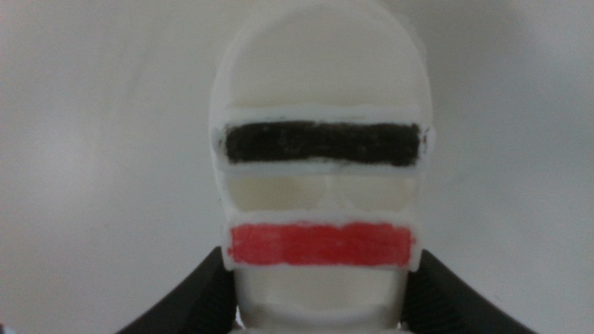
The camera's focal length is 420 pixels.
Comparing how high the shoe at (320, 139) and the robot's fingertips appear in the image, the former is higher.
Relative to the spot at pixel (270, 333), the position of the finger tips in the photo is higher.
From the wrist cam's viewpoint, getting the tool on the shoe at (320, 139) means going up.
